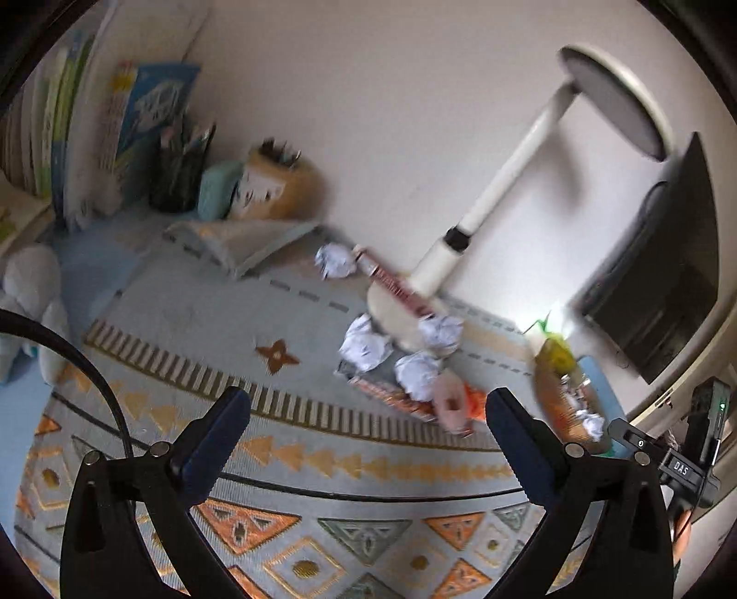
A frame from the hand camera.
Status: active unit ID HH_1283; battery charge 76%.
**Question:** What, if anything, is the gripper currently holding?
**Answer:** The gripper is not holding anything.

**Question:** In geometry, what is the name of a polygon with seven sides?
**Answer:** A heptagon

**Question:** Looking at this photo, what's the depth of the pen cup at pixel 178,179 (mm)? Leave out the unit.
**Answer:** 295

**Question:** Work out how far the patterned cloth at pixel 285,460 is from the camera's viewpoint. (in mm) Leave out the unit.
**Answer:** 194

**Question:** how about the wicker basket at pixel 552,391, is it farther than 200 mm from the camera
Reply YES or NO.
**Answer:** YES

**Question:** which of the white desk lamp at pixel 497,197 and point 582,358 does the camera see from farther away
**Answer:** point 582,358

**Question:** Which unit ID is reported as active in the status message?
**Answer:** The active unit ID is HH_1283.

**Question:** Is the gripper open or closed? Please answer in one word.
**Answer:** Open

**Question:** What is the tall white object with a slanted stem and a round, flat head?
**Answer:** A desk lamp

